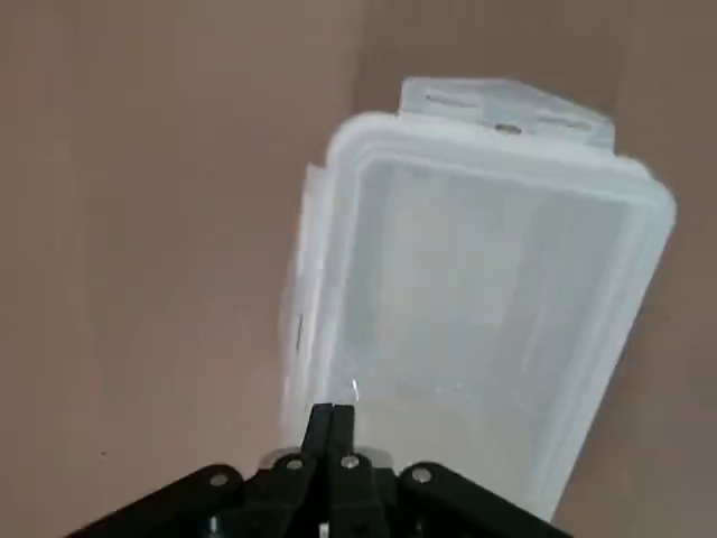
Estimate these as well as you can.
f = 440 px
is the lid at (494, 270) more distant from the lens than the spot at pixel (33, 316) Nope.
